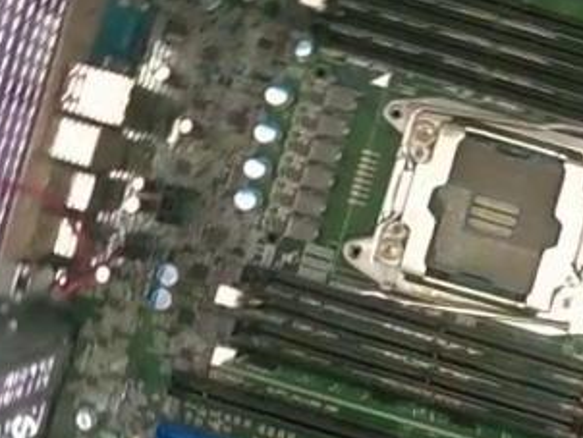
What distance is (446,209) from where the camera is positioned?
284 mm

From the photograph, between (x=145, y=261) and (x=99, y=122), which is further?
(x=145, y=261)

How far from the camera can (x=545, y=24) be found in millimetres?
279

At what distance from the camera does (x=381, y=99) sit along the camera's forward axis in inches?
11.50

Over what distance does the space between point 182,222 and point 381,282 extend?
0.081 metres

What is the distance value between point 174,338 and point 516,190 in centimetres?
14.4

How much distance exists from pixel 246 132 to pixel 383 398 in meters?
0.116

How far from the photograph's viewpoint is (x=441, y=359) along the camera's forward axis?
28.4 cm

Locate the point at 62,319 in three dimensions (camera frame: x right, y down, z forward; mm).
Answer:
(-88, 39, 312)

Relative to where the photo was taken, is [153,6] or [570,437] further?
[153,6]

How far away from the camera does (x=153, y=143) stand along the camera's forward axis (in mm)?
307

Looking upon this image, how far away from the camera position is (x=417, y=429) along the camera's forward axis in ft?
0.947

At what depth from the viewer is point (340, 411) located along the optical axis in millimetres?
294

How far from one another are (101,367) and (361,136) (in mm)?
136

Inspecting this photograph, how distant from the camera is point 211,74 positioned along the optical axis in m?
0.303

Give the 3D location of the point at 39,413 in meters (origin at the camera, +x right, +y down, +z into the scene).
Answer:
(-0.094, 0.074, 0.302)
